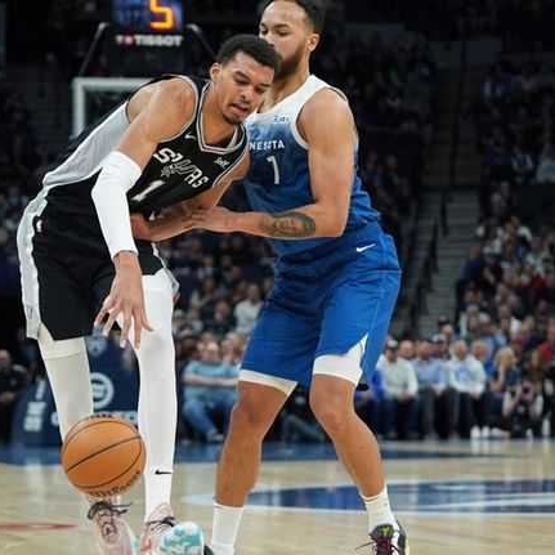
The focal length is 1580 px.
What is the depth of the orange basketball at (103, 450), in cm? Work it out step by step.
Opposite edges: (61, 455), (146, 455)
True size ≈ 29.3 cm
Size in the image = 146 - 61 = 85 px
Distance = focal length * true size / size in the image = 1580 * 29.3 / 85 = 544.6 cm
